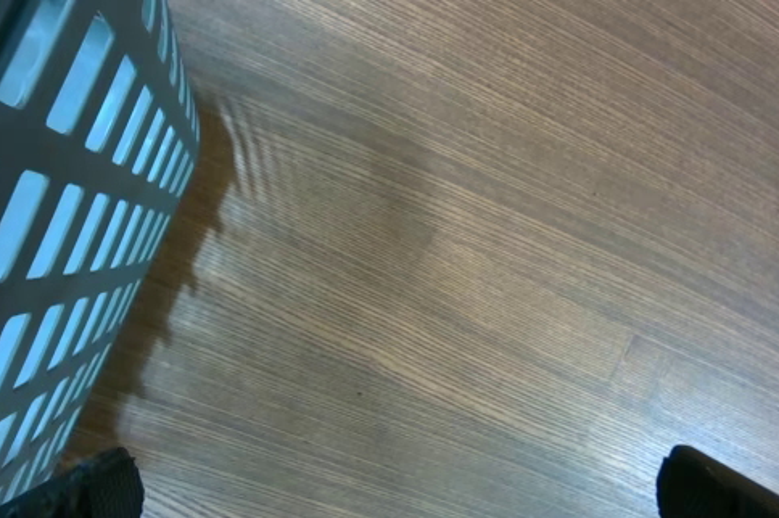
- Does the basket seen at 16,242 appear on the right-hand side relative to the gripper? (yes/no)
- No.
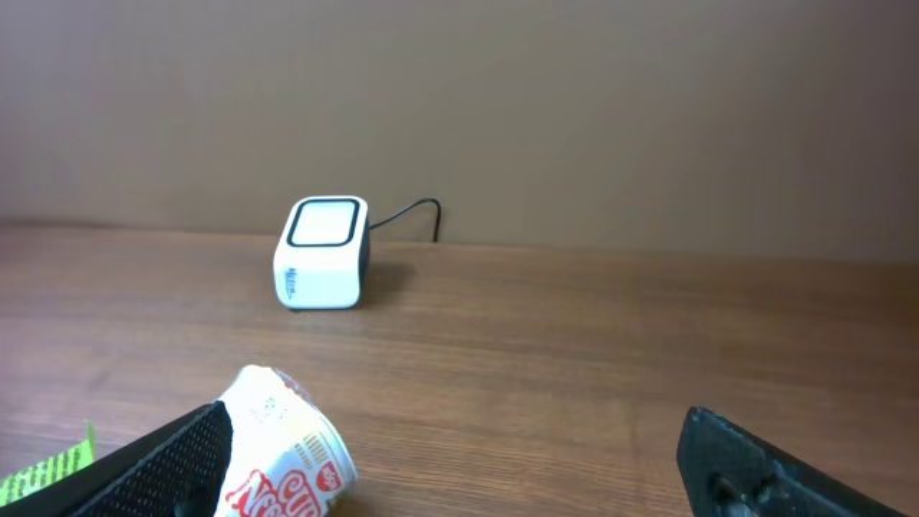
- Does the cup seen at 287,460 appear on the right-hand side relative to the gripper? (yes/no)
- No.
